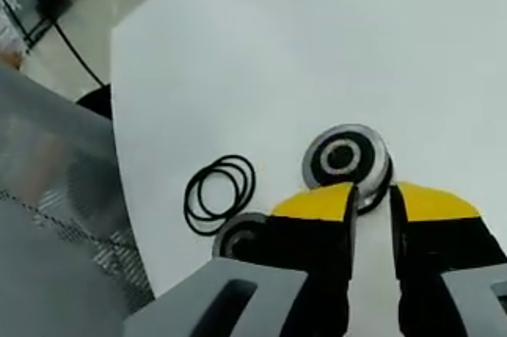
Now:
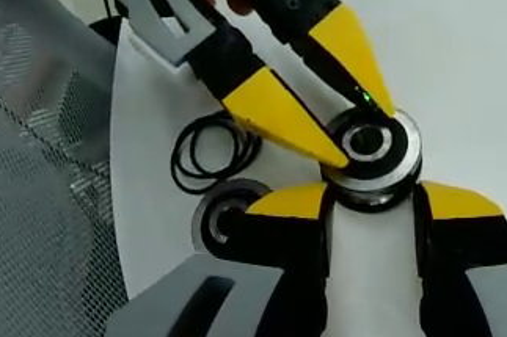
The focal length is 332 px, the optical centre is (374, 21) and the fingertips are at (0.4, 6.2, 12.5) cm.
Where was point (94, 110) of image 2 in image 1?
[102, 182]
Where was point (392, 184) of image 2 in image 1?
[372, 188]
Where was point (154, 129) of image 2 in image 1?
[163, 187]
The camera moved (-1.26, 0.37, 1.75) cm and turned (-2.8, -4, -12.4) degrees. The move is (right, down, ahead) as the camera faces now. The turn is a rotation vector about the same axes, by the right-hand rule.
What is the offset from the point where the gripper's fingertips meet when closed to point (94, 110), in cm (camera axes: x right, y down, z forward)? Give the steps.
Match in image 1: (102, 182)
Lens distortion: too large to triangulate
Depth by eye ≈ 18.8 cm
Right of the camera ≈ -22.3 cm
Down from the camera ≈ 7.1 cm
From the fingertips = (right, down, depth) - fingertips = (-22.3, 7.1, 18.8) - (0.4, 6.2, 12.5) = (-22.7, 0.9, 6.3) cm
Would the fingertips close on that exact spot? no
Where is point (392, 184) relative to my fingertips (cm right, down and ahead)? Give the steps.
Match in image 1: (372, 188)
Lens distortion: too large to triangulate
Depth by eye ≈ 11.0 cm
Right of the camera ≈ 0.7 cm
Down from the camera ≈ 5.9 cm
From the fingertips = (right, down, depth) - fingertips = (0.7, 5.9, 11.0) - (0.4, 6.2, 12.5) = (0.3, -0.3, -1.5) cm
Would the fingertips close on that exact spot? yes
